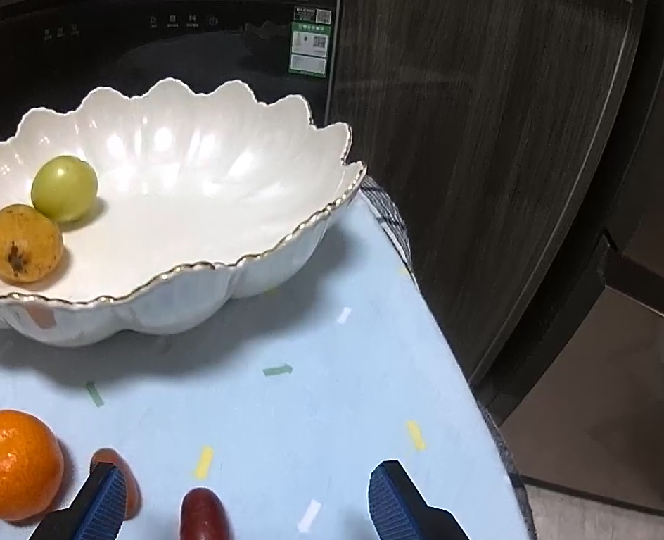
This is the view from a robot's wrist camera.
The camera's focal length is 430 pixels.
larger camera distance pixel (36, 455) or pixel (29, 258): pixel (29, 258)
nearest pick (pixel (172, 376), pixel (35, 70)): pixel (172, 376)
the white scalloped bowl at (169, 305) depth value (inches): 6.1
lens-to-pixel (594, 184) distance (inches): 18.4
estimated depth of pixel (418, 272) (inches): 24.3
